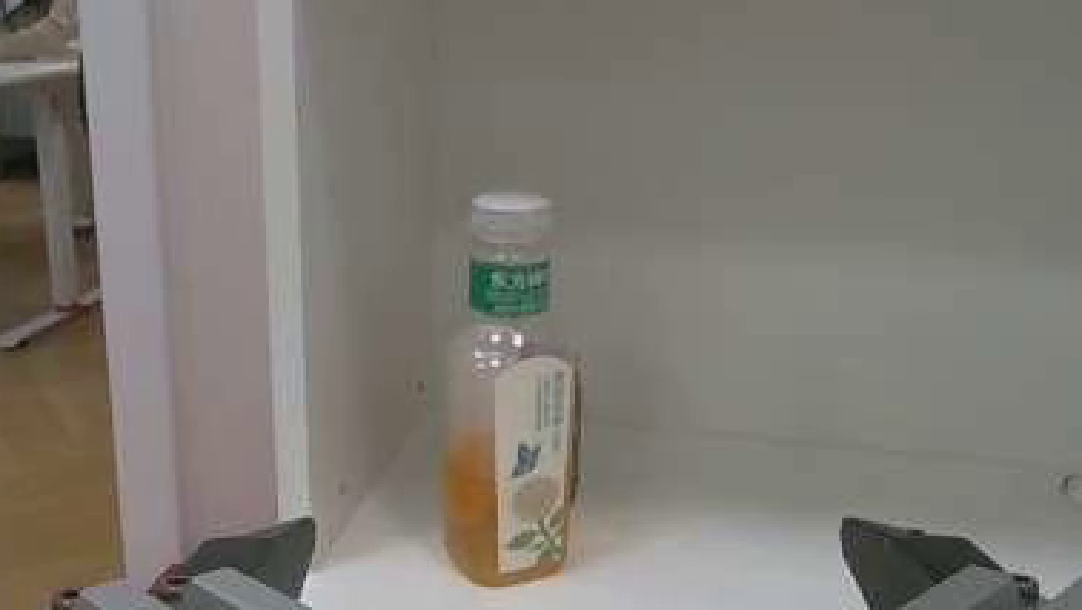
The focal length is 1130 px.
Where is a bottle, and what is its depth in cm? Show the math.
Position in the image: (508, 468)
Endpoints: (510, 193), (510, 582)
Size in the image = 582 − 193 = 389 px
Real size ≈ 20.5 cm
Distance = focal length × real size ÷ size in the image = 1130 × 20.5 ÷ 389 = 59.6 cm
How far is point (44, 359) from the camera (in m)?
2.955
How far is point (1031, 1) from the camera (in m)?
0.674
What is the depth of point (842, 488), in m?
0.716
